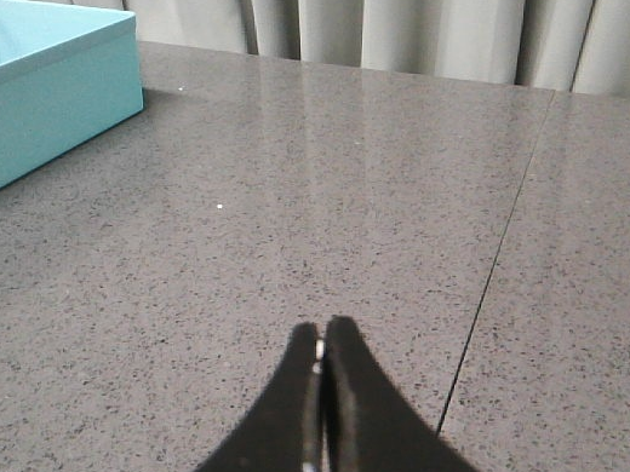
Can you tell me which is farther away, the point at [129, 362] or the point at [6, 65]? The point at [6, 65].
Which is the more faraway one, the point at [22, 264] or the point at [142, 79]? The point at [142, 79].
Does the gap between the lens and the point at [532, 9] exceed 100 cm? No.
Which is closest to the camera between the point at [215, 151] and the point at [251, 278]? The point at [251, 278].
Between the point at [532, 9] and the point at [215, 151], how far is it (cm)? 38.1 cm.
